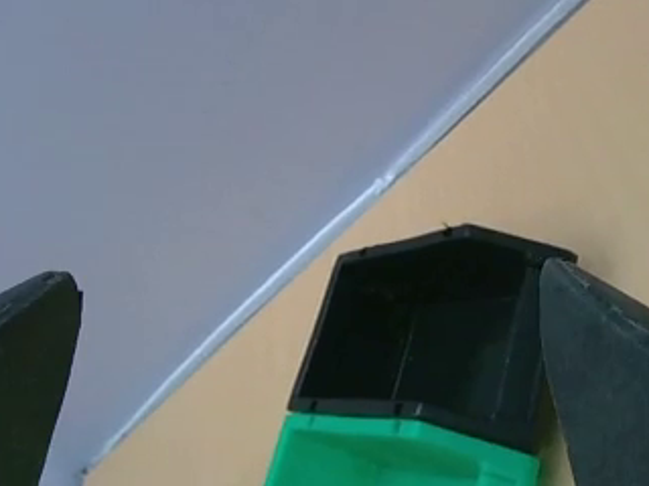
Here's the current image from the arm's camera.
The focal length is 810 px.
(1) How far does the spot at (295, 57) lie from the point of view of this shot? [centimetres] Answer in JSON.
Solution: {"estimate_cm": 67.1}
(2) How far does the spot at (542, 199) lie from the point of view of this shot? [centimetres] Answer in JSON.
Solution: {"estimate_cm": 54.7}
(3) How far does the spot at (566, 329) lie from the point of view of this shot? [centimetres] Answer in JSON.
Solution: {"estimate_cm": 13.3}
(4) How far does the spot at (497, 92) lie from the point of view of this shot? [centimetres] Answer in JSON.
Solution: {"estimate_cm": 65.3}
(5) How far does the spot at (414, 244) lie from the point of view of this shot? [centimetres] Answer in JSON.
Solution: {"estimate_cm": 51.4}
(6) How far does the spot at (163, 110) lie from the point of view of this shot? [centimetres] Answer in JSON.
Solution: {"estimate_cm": 70.6}
